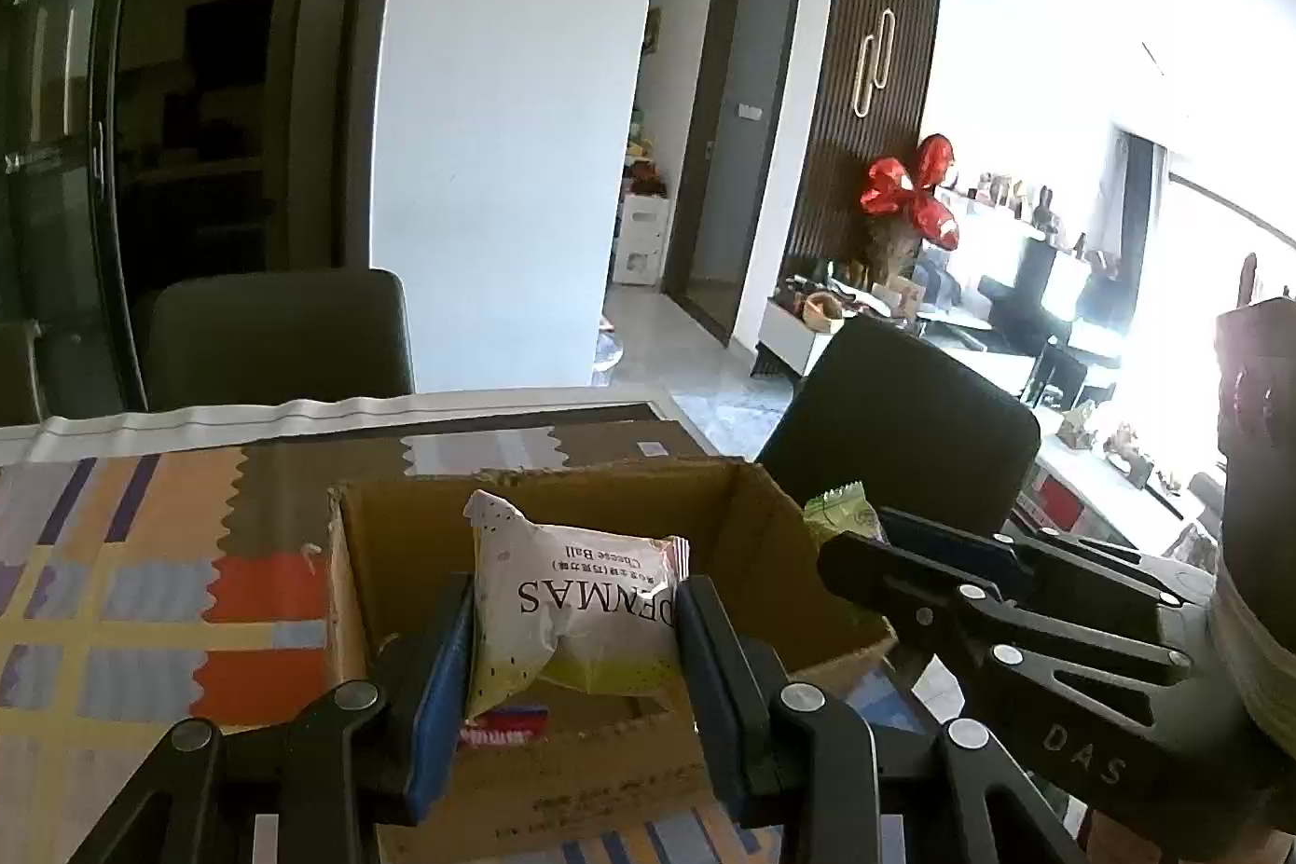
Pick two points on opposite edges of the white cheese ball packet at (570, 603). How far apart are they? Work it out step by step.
Real size ≈ 3.7 cm
Opposite edges: (474, 605), (660, 603)
Size in the image = √((660 - 474)² + (605 - 603)²) = 186 px
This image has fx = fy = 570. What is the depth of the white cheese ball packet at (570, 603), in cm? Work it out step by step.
Distance = focal length · real size / size in the image = 570 · 3.7 / 186 = 11.3 cm
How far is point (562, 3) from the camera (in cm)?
100.5
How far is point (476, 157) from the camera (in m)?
1.171
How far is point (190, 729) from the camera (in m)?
0.063
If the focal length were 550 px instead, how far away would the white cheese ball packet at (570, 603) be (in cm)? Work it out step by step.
Distance = focal length · real size / size in the image = 550 · 3.7 / 186 = 10.9 cm
